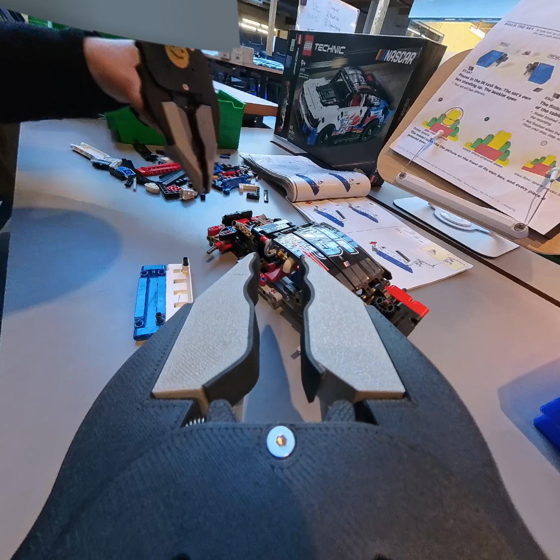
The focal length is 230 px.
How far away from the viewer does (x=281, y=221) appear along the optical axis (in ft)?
0.900

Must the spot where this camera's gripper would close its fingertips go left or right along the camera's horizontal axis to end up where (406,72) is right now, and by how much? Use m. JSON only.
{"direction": "right", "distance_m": 0.242}

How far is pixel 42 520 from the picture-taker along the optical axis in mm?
42

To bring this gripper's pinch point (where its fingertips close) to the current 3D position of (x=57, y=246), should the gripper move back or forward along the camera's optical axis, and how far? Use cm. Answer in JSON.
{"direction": "forward", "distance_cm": 10.4}

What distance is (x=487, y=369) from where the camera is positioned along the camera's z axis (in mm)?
233

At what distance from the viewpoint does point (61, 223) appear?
11.24 inches

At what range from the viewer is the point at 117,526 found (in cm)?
3.9

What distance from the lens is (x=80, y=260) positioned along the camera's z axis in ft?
0.811

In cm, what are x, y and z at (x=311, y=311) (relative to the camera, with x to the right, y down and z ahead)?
(1.2, 1.2, 9.1)

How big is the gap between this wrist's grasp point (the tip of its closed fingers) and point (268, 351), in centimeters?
9.5

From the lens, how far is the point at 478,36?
499.5 centimetres

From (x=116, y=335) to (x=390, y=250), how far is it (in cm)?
36.6

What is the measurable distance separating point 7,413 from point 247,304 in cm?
17.8

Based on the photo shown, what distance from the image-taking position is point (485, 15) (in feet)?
14.951

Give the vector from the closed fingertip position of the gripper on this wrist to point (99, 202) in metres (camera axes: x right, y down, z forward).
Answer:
(-0.256, -0.096, 0.180)

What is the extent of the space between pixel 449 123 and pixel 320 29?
328.2cm

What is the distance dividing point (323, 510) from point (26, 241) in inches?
14.27

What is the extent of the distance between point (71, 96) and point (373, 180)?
0.566m

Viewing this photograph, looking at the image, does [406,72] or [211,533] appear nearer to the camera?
[211,533]

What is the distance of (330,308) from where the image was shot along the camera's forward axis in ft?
0.304

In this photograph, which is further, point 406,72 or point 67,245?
point 406,72

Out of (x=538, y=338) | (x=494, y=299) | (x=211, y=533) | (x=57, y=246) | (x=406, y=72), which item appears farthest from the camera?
(x=406, y=72)

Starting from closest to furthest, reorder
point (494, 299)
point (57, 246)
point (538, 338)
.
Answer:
point (57, 246)
point (538, 338)
point (494, 299)

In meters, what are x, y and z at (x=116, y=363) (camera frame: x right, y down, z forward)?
(-0.124, 0.063, 0.178)

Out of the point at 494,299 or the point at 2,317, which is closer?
the point at 2,317

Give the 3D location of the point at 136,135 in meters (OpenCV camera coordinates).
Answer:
(-0.314, -0.316, 0.513)

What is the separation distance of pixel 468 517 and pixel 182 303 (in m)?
0.222
